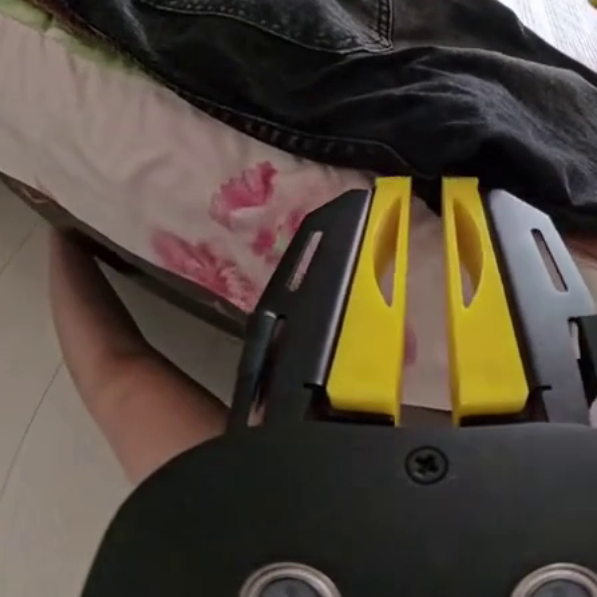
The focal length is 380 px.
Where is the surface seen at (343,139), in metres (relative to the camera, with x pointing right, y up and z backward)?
(0.034, 0.132, -0.299)

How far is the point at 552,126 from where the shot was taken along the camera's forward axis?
33.4 centimetres

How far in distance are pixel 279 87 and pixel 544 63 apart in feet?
1.403

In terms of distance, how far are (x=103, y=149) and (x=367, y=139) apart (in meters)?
0.262

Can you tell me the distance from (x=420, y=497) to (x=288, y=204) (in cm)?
28.3

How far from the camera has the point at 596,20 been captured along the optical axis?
65.1 centimetres

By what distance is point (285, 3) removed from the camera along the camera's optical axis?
1.022 feet

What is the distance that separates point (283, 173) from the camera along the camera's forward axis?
316mm

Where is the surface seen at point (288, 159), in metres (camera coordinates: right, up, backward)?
(-0.012, 0.117, -0.315)

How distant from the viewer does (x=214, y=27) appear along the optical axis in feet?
0.997

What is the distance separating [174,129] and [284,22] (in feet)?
0.493

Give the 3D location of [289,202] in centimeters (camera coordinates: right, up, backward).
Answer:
(-0.9, 7.8, -31.4)

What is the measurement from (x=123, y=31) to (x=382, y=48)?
263 mm

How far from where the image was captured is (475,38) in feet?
1.246

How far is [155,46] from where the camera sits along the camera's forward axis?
11.83 inches

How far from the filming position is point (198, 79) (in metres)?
0.310

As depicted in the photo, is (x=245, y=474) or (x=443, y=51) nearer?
(x=245, y=474)

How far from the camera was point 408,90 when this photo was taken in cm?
29.2

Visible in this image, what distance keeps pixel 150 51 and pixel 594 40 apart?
96.8 cm

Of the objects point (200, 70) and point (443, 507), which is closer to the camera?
point (443, 507)
